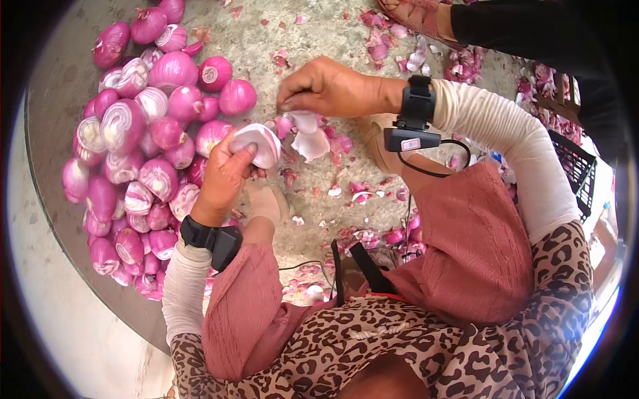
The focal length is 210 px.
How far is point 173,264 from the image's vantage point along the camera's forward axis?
0.23 metres

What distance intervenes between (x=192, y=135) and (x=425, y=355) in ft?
1.82

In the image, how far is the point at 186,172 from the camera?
40.9 centimetres

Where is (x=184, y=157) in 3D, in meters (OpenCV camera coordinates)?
(-0.268, -0.072, 0.334)

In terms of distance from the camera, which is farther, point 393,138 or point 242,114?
point 242,114

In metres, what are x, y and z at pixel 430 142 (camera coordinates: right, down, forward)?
(0.135, -0.063, 0.220)

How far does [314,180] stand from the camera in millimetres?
505

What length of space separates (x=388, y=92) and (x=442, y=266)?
0.19m

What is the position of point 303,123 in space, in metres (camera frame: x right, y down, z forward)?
(-0.022, -0.090, 0.246)

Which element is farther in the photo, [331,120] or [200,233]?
[331,120]

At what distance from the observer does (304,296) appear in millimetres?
790

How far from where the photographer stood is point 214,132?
0.35 meters

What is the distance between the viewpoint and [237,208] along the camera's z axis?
1.764 ft

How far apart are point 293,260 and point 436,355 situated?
0.60m

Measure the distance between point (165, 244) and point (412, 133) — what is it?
0.51m

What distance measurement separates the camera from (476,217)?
16.3 cm

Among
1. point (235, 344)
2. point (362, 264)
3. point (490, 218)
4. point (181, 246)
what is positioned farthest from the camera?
point (362, 264)

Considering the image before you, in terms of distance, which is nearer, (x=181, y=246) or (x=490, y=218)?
(x=490, y=218)

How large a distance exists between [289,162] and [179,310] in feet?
1.26

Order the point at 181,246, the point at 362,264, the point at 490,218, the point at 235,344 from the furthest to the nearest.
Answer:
the point at 362,264, the point at 181,246, the point at 235,344, the point at 490,218

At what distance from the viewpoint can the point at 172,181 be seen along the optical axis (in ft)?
1.03

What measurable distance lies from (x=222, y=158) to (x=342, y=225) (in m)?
0.43

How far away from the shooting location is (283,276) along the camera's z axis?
2.349 ft
